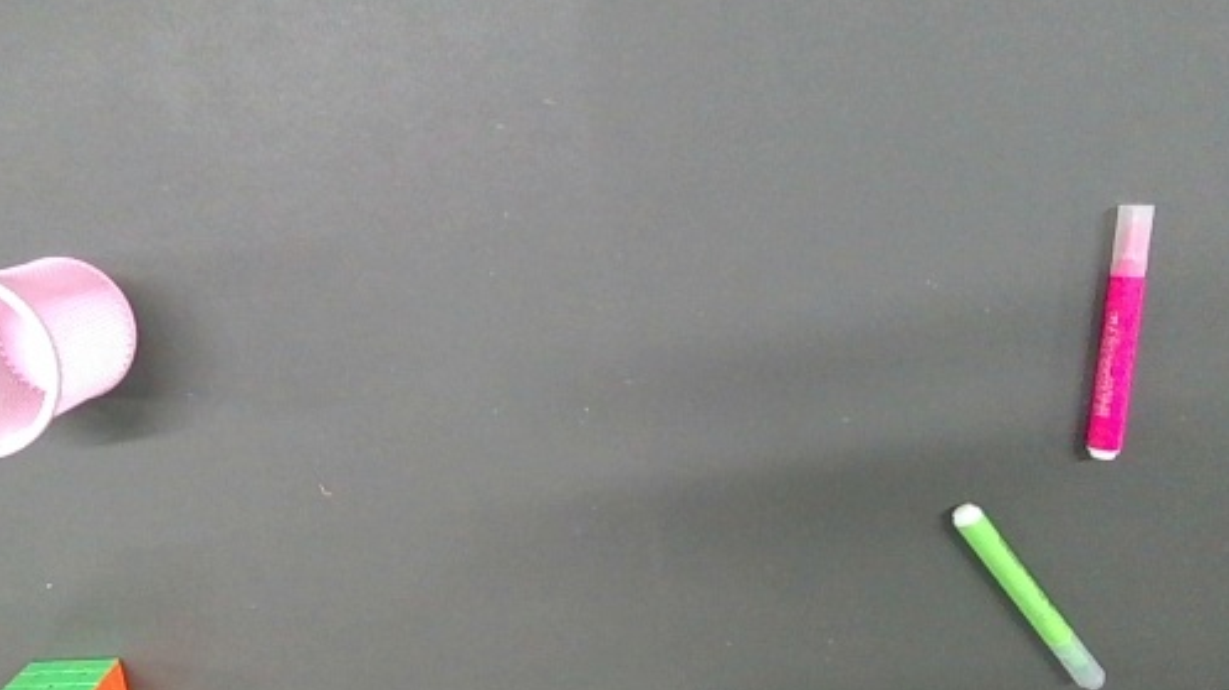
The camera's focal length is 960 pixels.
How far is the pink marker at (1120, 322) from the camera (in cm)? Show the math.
Real span ~ 13.0 cm
Edge pixels: (1103, 459), (1136, 207)
Span in pixels = sqrt((1136 - 1103)**2 + (459 - 207)**2) = 254 px
Depth = focal length * real span / span in pixels = 960 * 13.0 / 254 = 49.1 cm
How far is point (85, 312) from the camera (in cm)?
48.9
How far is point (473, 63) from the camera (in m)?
0.483
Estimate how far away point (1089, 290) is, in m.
0.486
